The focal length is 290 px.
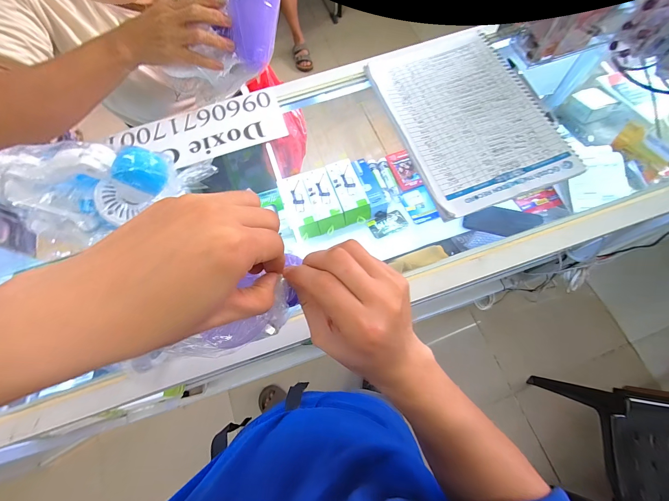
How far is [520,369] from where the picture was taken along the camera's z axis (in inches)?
51.69

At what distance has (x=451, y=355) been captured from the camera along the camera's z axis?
1515 mm

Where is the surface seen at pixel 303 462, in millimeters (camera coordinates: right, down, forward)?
(-31, 210, 289)

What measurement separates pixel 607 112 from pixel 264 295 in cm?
98.7

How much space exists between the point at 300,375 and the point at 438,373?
112.2 cm

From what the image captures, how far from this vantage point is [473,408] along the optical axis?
281 mm

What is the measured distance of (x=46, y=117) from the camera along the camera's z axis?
40.5 cm

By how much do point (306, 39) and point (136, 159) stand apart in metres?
2.24

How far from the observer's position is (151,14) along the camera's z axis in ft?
1.32

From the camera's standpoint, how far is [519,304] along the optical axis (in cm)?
132.6

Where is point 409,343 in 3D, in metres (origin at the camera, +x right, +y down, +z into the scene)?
(0.063, 0.078, 0.244)

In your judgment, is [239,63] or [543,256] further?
[543,256]

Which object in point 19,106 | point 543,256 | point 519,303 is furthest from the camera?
point 519,303

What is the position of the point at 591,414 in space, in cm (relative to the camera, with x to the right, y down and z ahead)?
(98.7, 63.2, 111.7)

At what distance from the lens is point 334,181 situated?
687 millimetres

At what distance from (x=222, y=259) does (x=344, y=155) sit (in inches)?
25.47

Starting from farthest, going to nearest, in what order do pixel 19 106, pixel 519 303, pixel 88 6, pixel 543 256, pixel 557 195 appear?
pixel 519 303 → pixel 543 256 → pixel 557 195 → pixel 88 6 → pixel 19 106

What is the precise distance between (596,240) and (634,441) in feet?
2.09

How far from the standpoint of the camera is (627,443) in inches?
34.33

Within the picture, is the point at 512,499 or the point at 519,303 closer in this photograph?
the point at 512,499

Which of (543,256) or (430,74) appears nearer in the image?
(430,74)

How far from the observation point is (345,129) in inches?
29.16

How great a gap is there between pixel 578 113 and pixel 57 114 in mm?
1105
